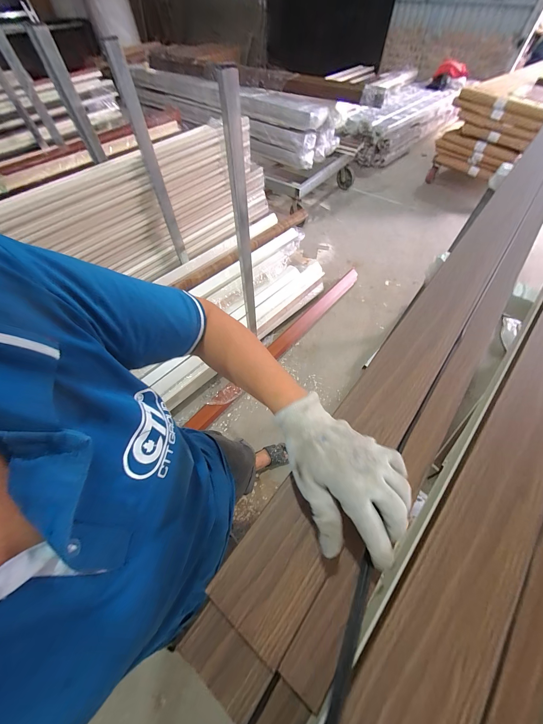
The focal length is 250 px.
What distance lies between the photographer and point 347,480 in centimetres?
21.4

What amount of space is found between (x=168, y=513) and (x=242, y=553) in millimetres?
82

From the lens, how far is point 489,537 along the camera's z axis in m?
0.25

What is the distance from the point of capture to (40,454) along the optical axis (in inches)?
5.93

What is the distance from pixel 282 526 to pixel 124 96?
1474mm

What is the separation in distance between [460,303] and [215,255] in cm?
140.0

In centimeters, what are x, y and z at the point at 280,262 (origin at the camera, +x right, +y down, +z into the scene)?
(6.1, -64.3, 162.6)

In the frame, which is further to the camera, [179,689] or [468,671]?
[179,689]

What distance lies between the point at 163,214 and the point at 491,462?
1.54 meters

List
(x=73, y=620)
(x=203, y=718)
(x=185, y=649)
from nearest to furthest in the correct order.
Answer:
(x=73, y=620) → (x=185, y=649) → (x=203, y=718)

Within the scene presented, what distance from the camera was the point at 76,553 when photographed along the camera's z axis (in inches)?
6.54

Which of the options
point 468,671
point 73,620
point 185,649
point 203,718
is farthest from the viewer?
point 203,718

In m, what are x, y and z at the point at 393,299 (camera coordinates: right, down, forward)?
(0.943, -0.486, 1.940)

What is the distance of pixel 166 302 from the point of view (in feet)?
0.92

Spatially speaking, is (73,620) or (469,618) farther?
(469,618)

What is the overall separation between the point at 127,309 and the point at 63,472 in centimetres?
14.4

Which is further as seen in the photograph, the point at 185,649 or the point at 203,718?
the point at 203,718

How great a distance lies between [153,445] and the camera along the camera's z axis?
0.23 m

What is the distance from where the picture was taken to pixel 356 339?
5.667ft

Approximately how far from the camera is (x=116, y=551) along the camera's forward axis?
0.19 metres

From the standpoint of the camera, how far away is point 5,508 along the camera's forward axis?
0.15 meters

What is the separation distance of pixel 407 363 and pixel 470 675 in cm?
29.4

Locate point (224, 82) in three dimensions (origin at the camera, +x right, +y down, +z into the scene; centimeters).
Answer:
(-11.6, -68.7, 61.7)
